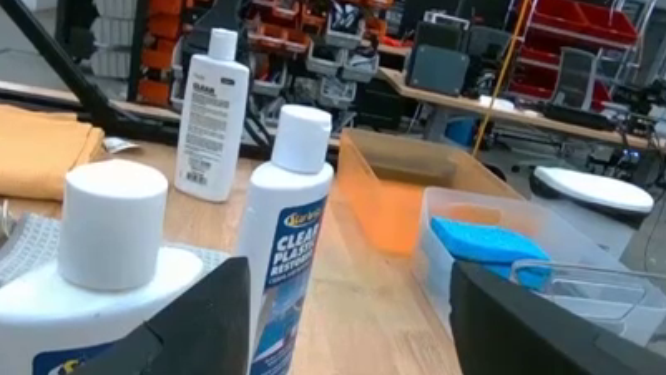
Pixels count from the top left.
(1) What's the camera depth reading for pixel (545,176) (m)? No need to be exact. Tell me briefly.
Solution: 2.2 meters, roughly.
(2) Report the point-to-point distance between pixel (455,85) and pixel (620,143). Report lengths in m. No need to be exact. Tell me briefly.
Solution: approx 0.8 meters
(3) Would you say the bottle at pixel (117,286) lies more than 0.08 meters from where the camera is? Yes or no?
Solution: yes
